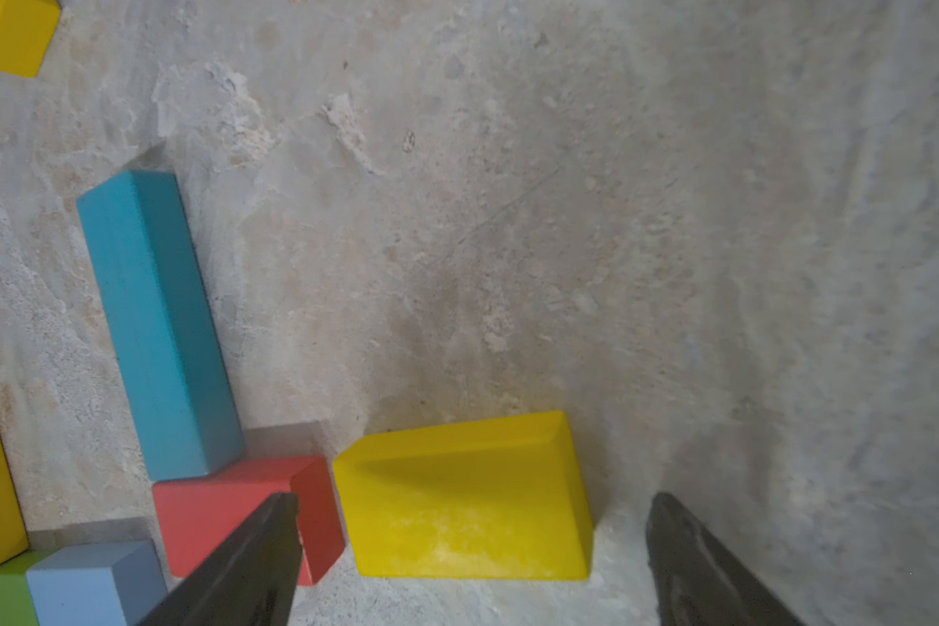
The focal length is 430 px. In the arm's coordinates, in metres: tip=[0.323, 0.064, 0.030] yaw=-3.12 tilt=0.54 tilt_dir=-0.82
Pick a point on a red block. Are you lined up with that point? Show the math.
Red block: pixel (213, 512)
Going straight down, the gripper lands at: (474, 505)
Gap right in the image ≈ -0.083 m
Gap up in the image ≈ -0.022 m
Image right, in the arm's axes = (cos(yaw), sin(yaw)) = (cos(-3.12), sin(-3.12)) = (-1.000, -0.022)
Image up, in the arm's axes = (-sin(yaw), cos(yaw)) = (0.022, -1.000)
Move = gap right · image right + gap up · image up = -0.083 · (-1.000, -0.022) + (-0.022) · (0.022, -1.000) = (0.083, 0.024) m
Target = tip + move = (0.323, 0.064) + (0.083, 0.024) = (0.406, 0.088) m
Length of the move = √(0.083² + 0.024²) = 0.086 m
Lined up (within 0.02 m)? 0.086 ≥ 0.02, so no
